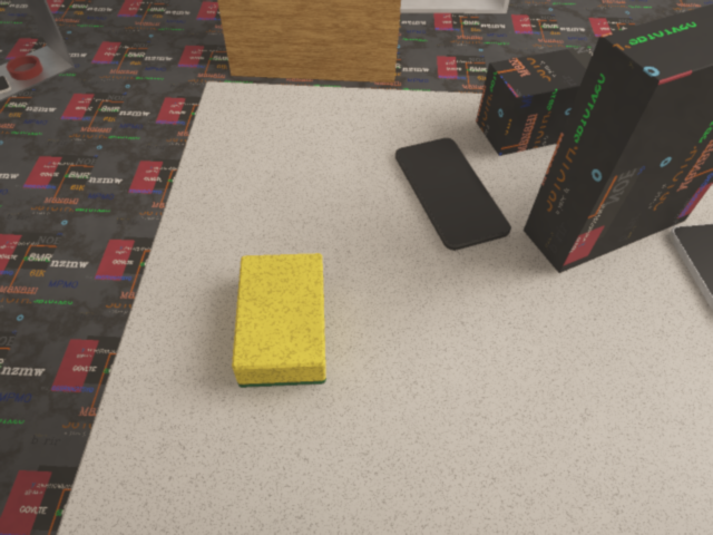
Is pixel (x=572, y=460) farther from the camera than the box @ (x=530, y=98), or is it the other way around? Return JSON.
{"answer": "box @ (x=530, y=98)"}
Which one is less deep in the scene, the phone @ (x=451, y=194) or the sponge @ (x=280, y=321)? Return JSON.
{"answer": "sponge"}
How far off is pixel (x=46, y=52) from whoever took this picture, in centimeters? Return JSON.
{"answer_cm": 176.2}
Quick one: pixel (x=54, y=181) or pixel (x=55, y=377), which is farther out from the camera? Return JSON.
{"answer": "pixel (x=54, y=181)"}
Can you tell me which is farther away, pixel (x=279, y=51) or pixel (x=456, y=212)? Return JSON.
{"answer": "pixel (x=279, y=51)"}
Give me the depth of pixel (x=597, y=260). [centimeters] Return JSON.
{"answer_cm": 54.1}
